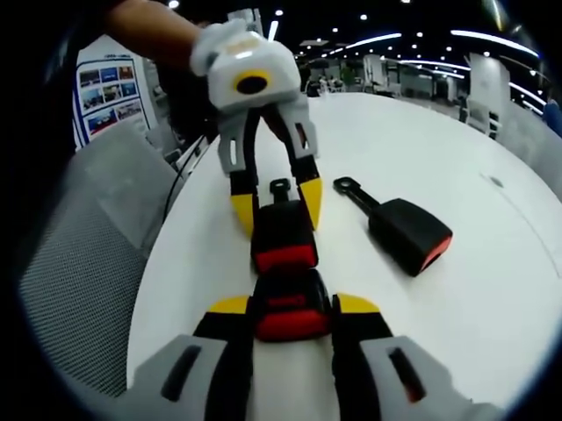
[request] What's the distance from my viewpoint to the point at <320, 322>?
[reply] 3.8 inches
[request] Tell me the distance between the camera and the point at <351, 180>.
[reply] 8.9 inches
[request] i need the depth for the point at <365, 88>
[reply] 164.8 inches
[request] Would you say the point at <392, 195> is behind the point at <170, 176>, depth-wise, from the camera's view? Reply YES or NO.
[reply] NO
[request] Estimate how far from the lens the point at <346, 224> is.
[reply] 7.0 inches
[request] How far does the camera sit from the point at <436, 272>?
[reply] 4.6 inches
